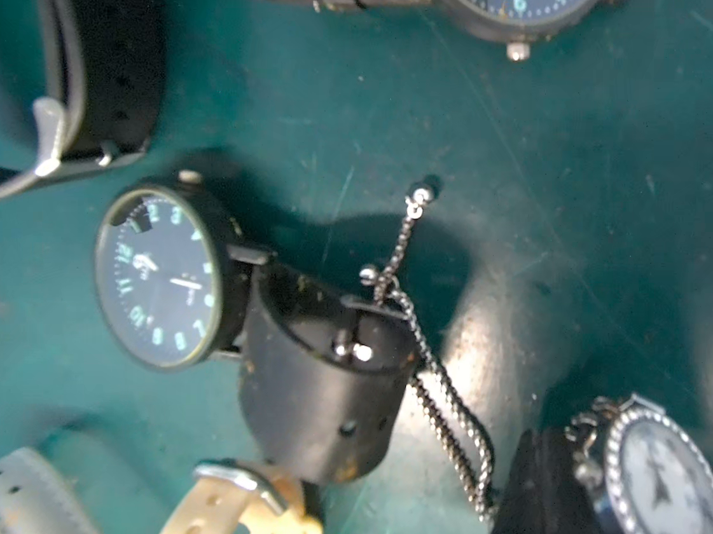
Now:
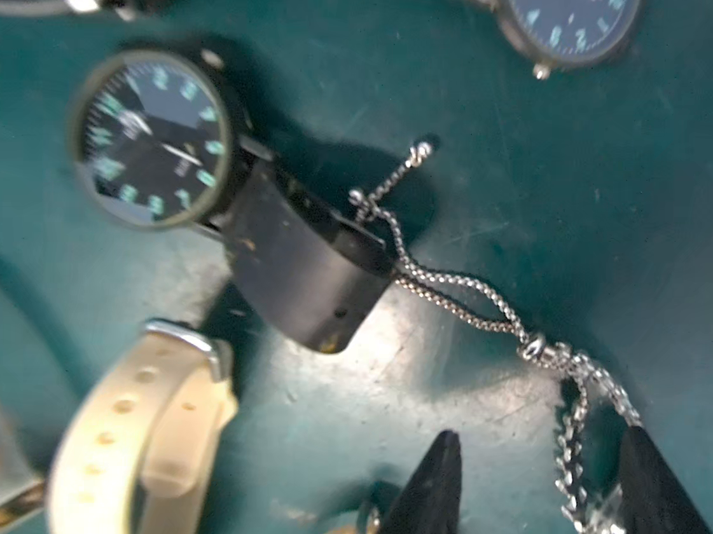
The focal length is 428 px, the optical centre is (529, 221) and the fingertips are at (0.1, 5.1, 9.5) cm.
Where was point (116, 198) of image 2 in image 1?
[149, 342]
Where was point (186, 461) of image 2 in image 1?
out of view
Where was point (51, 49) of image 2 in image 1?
[82, 216]
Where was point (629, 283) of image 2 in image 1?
out of view
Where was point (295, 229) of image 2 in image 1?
[277, 342]
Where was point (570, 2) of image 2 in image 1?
out of view
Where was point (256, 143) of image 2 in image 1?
[248, 250]
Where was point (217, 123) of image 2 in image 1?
[202, 242]
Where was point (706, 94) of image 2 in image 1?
out of view
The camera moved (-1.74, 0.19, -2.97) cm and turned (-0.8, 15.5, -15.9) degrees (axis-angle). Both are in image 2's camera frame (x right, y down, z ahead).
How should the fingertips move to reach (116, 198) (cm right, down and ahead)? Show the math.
In image 1: (149, 342)
Lens distortion: small
With the camera's turn undone = (149, 342) rotated by (0.8, -15.5, 15.9) degrees = (-160, 211)
Parallax in x = -160 - 116 = -276 px
Pixels from centre = -160 - 529 = -689 px
Depth = (focal length * move right - pixels from centre * move ahead) / parallax = (428 * (-1.74) - (-689) * (-2.97)) / (-276) = (-744.72 - 2046.33) / (-276) = -2791.05 / (-276) = 10.1 cm
Right of the camera = (x - centre x) * depth / focal length = (116 - 529) * 10.1 / 428 = -9.7 cm
Down from the camera = (y - centre y) * depth / focal length = (198 - 221) * 10.1 / 428 = -0.5 cm
From the fingertips = (right, down, depth) - fingertips = (-9.7, -0.5, 10.1) - (0.1, 5.1, 9.5) = (-9.8, -5.6, 0.6) cm
Would the fingertips close on that exact spot? no
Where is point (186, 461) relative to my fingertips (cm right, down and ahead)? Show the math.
In image 1: out of view, so can't triangulate
Depth by eye ~ 11.4 cm
Right of the camera ~ -9.2 cm
Down from the camera ~ 6.0 cm
From the fingertips = (right, down, depth) - fingertips = (-9.2, 6.0, 11.4) - (0.1, 5.1, 9.5) = (-9.3, 0.9, 1.9) cm
Would the fingertips close on that exact spot? no
